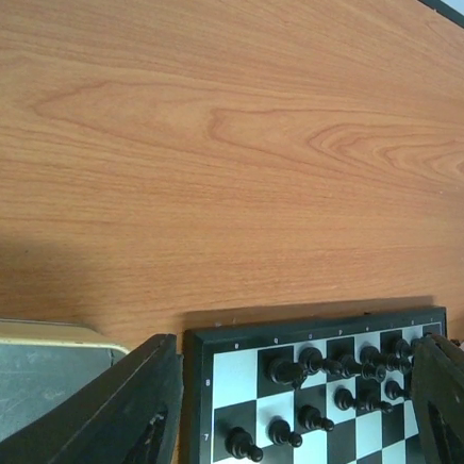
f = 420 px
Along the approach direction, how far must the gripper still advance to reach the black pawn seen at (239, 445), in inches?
3.9 in.
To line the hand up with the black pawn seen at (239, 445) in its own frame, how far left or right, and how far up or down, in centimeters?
Left by 3.5 cm, down by 16.6 cm.
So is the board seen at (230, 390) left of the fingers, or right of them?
Left.
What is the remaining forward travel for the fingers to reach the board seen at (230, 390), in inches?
4.7 in.
